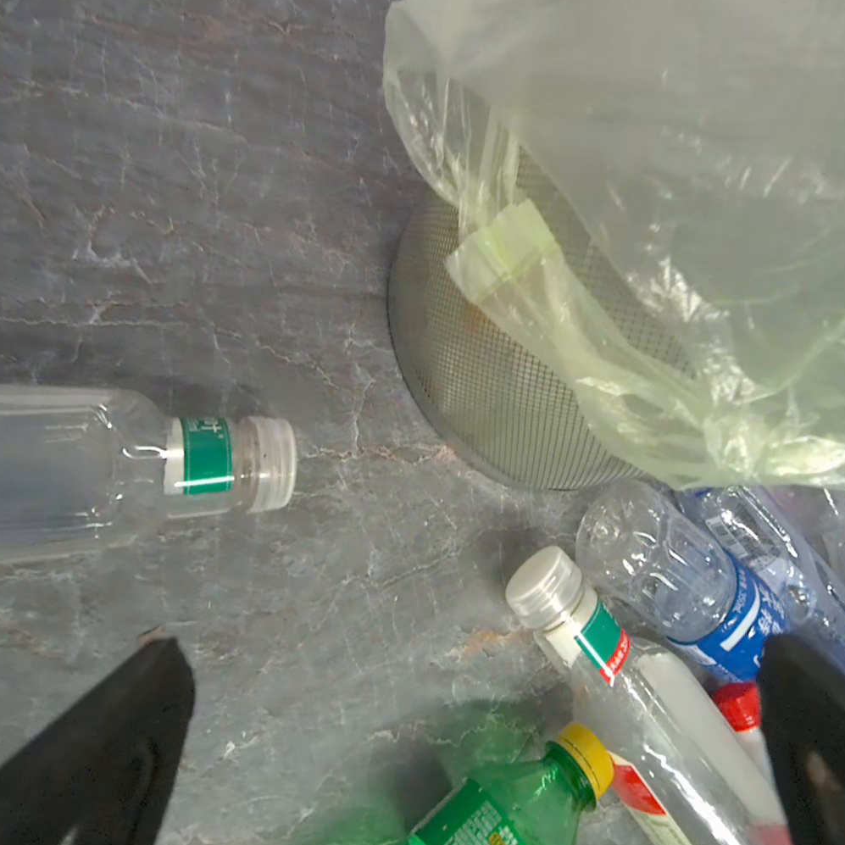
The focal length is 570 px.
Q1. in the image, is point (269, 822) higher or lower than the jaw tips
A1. lower

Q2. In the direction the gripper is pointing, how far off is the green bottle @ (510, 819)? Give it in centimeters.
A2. 7.1

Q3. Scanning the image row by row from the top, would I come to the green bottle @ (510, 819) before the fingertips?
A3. no

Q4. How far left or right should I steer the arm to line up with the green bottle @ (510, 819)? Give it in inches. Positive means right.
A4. +0.9

